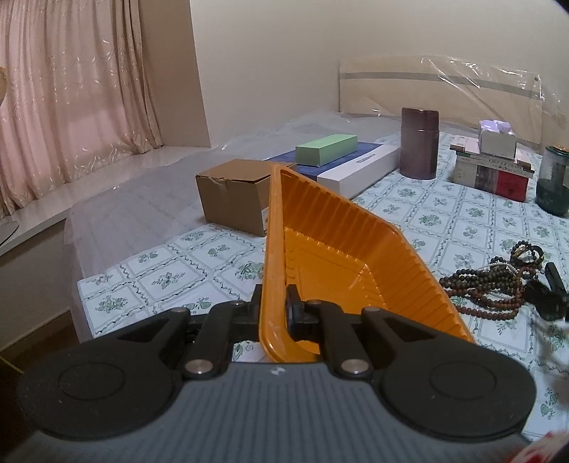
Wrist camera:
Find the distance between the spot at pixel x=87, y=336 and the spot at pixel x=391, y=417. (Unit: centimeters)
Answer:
approximately 37.1 cm
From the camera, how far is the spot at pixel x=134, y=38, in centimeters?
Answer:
approximately 123.0 cm
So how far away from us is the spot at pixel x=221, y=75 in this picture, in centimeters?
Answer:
approximately 114.5 cm
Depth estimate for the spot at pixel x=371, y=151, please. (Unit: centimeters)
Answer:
approximately 68.5 cm
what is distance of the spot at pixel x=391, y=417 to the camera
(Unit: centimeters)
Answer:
approximately 4.1 cm
